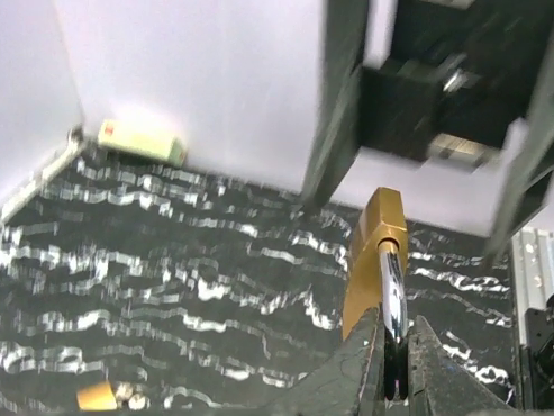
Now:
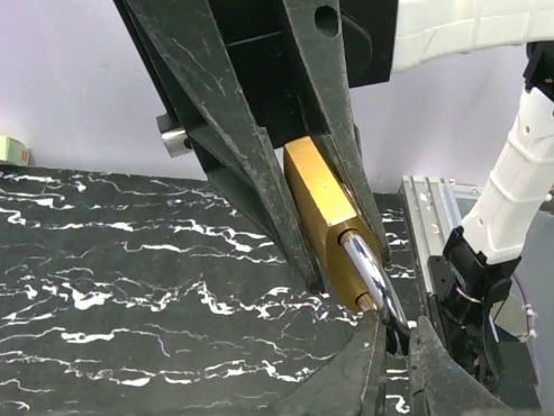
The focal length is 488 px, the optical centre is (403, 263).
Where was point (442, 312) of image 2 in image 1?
[533, 366]
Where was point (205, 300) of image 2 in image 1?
[309, 311]
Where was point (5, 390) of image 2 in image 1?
[131, 359]
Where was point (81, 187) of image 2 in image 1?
[221, 191]
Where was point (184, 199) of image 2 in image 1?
[306, 212]
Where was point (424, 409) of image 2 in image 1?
on the gripper
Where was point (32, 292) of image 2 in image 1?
[166, 277]
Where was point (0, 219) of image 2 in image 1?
[153, 210]
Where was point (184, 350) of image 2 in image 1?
[284, 352]
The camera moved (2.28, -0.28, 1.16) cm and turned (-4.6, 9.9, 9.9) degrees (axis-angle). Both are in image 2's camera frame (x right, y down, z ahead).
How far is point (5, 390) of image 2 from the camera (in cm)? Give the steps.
Same point in image 1: (131, 359)
Lens distortion: too large to triangulate
Depth ≈ 48.3 cm
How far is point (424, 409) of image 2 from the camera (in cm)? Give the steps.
Same point in image 1: it moves with the camera, so can't triangulate
Depth ≈ 7.7 cm
